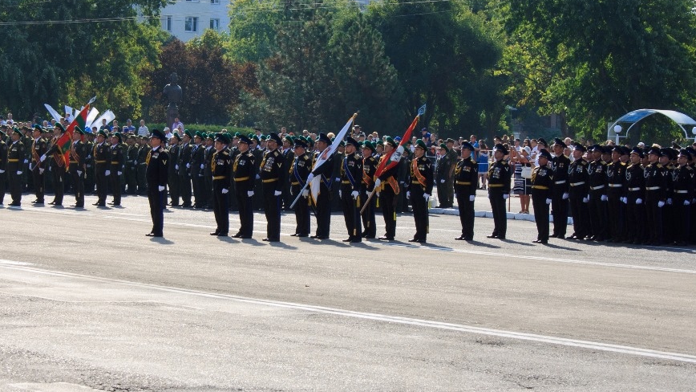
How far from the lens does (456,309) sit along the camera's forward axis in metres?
12.3

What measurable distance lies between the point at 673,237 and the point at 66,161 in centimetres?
1492

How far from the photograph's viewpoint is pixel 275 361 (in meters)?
9.14

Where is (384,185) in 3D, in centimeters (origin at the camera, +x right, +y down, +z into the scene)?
(68, -20, 2171)

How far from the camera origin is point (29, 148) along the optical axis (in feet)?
110

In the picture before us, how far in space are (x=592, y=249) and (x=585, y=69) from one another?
110 feet

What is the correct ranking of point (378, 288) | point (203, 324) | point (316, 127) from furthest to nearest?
1. point (316, 127)
2. point (378, 288)
3. point (203, 324)

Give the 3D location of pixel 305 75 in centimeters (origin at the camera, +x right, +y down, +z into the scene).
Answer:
(-225, -629, 6121)

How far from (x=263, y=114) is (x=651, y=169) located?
1680 inches

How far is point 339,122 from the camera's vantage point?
60935 mm

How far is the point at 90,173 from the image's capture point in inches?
1336

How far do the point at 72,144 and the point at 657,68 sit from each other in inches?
1125

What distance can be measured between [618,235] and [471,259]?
17.8 ft

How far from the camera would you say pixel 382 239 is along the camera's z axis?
21.5 metres

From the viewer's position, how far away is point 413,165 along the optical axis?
2169cm

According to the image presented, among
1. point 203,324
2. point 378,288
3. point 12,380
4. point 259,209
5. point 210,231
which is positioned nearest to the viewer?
point 12,380

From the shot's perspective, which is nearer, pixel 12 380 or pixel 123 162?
pixel 12 380

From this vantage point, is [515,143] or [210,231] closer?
[210,231]

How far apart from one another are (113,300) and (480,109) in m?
62.5

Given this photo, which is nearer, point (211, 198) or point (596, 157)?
point (596, 157)

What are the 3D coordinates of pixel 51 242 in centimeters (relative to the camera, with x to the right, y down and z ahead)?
(-474, 75, 1873)

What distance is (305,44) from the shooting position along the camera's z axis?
200 feet

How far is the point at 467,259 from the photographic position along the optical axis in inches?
701
